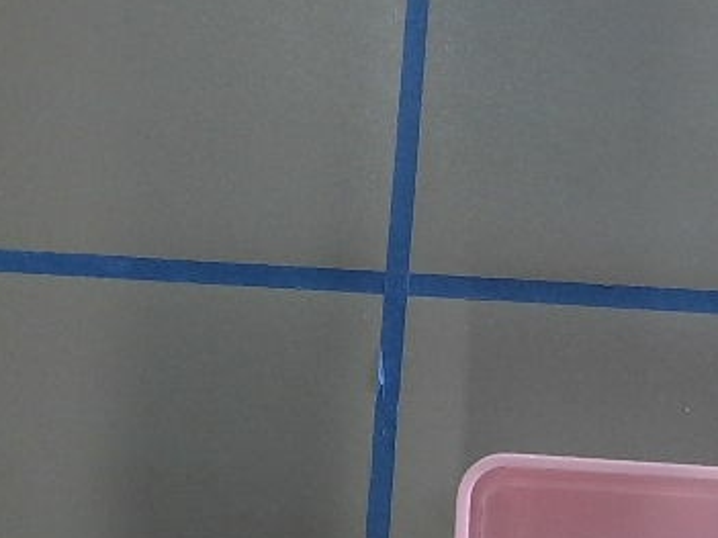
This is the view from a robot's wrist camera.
Say whether pixel 266,299 is located less than 0.2m from the camera that shot this.
Answer:
no
distance camera pixel 203,181
A rough figure will do.
Answer:
Its depth is about 0.43m.
Please tell me the depth of pixel 661,226 as seen from the camera. A rough figure will do.
Answer:
Depth: 0.40m.
What is the distance between the camera and pixel 133,301? A rough figure will do.
Answer:
0.42m from the camera.
What's the z-distance of pixel 498,307 from the camera? A rough figure will do.
Answer:
Depth: 0.41m.
What's the distance from my viewpoint to pixel 170,406? A rough figure will do.
Answer:
Looks like 0.41m.
For this image, determine the depth of pixel 195,442. A rough figure will do.
Answer:
Close to 0.41m.
